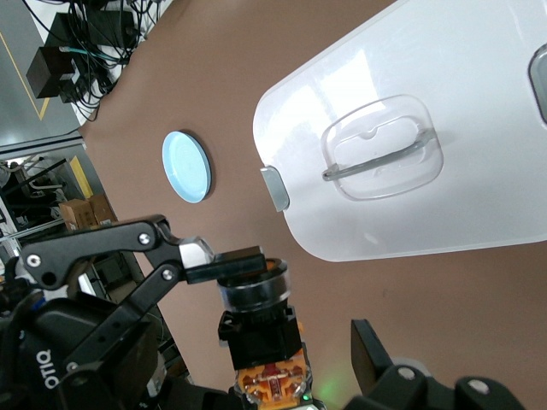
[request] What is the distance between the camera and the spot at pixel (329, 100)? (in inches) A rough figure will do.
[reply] 14
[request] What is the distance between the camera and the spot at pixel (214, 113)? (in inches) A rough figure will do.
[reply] 28
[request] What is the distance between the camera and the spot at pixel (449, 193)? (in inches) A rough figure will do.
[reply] 12
